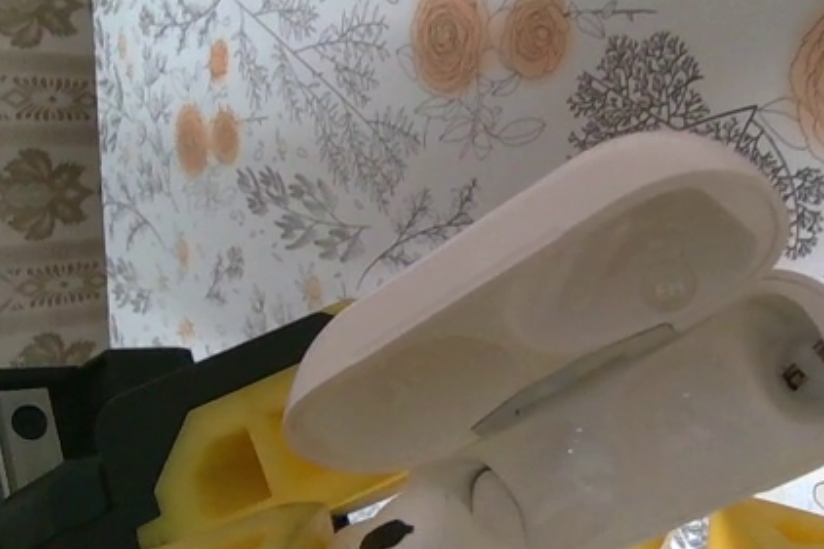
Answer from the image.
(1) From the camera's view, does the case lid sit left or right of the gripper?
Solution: Right
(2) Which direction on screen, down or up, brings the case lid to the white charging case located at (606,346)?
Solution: Down
